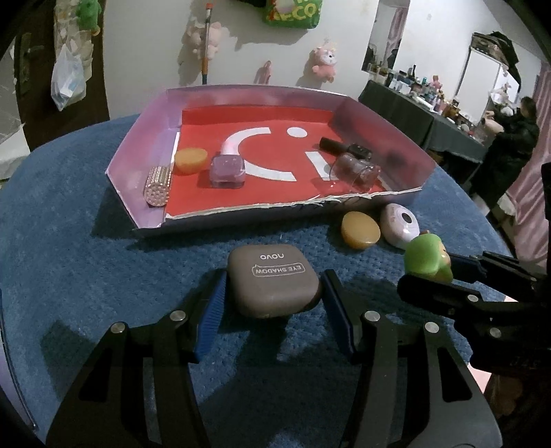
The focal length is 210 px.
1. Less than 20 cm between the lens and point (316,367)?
Yes
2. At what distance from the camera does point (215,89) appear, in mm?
264
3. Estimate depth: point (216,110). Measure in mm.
286
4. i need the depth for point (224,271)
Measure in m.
0.114
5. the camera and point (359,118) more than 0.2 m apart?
Yes
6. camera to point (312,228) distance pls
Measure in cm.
18.9
